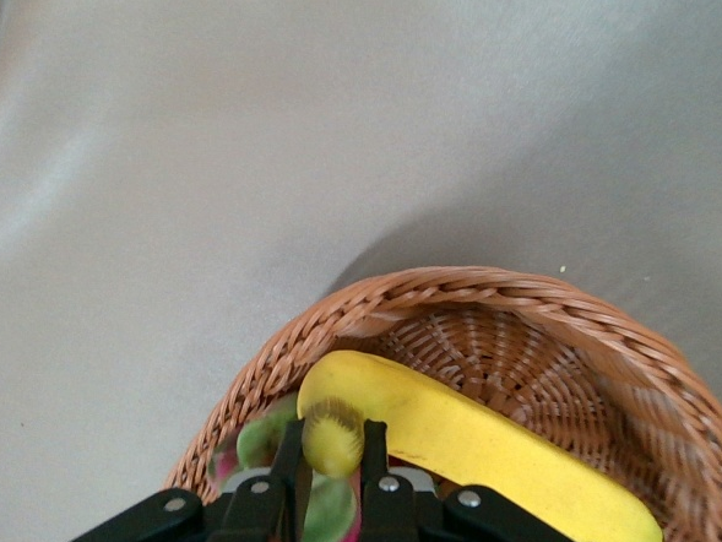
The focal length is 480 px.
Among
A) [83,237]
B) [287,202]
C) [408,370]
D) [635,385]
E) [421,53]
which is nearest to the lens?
[408,370]

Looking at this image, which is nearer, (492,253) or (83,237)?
(492,253)

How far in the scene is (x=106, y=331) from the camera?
1.067 feet

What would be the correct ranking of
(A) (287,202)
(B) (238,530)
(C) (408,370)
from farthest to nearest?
(A) (287,202) → (C) (408,370) → (B) (238,530)

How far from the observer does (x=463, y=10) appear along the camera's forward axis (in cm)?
23.5

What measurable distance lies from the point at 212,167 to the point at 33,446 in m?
0.271

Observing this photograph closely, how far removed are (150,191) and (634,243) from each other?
0.279 metres

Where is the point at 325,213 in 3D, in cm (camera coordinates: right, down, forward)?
(-2.0, -3.3, 27.4)

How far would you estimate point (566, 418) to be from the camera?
25.7cm

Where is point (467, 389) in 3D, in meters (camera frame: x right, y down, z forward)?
(0.059, 0.066, 0.263)

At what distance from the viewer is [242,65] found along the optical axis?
0.865 ft

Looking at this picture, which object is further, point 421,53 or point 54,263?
point 54,263

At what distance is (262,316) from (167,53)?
163mm

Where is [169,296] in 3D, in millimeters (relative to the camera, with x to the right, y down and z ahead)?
(-124, 16, 308)

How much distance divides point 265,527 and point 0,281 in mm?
332

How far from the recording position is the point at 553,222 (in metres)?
0.250

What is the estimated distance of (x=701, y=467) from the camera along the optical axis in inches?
7.85

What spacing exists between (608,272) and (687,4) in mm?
130

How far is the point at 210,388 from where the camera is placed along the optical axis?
32.0cm

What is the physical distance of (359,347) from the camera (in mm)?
251

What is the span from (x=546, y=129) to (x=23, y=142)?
1.032 feet

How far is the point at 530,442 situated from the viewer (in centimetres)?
16.0

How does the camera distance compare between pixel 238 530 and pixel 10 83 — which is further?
pixel 10 83
